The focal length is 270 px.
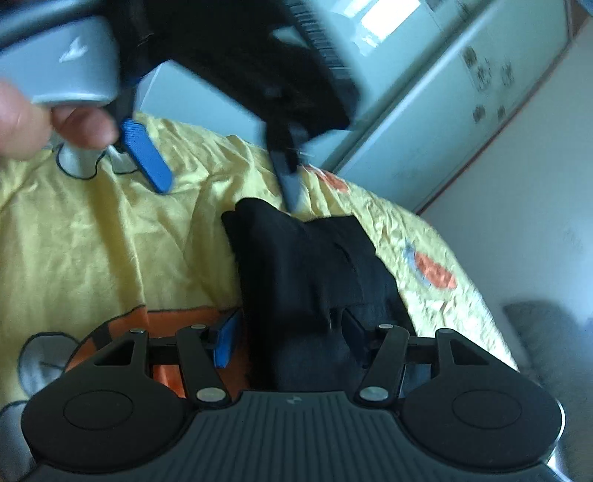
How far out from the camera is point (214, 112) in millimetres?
667

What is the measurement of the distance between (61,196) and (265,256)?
13.3 centimetres

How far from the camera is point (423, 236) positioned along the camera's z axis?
22.99 inches

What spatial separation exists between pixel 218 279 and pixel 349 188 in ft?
1.038

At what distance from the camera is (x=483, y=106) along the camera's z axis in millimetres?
985

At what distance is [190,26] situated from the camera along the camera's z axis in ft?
0.223

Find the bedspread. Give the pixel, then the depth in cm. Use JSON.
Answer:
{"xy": [92, 241], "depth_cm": 12.1}

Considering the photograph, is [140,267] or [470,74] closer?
[140,267]

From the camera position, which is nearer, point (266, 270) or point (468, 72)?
point (266, 270)

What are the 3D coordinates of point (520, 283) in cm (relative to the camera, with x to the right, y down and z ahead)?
(120.0, 19.0, 109.8)

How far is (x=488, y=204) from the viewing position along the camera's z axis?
4.171 ft

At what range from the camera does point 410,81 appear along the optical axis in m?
0.779

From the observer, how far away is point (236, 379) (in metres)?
0.130

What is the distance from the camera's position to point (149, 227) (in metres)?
0.155

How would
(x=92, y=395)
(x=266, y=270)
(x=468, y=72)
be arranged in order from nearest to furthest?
(x=92, y=395) → (x=266, y=270) → (x=468, y=72)

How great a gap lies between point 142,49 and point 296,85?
0.200 feet

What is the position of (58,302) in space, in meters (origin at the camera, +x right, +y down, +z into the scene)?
(-0.106, 0.025, 0.091)

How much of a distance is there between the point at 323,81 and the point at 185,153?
174 mm
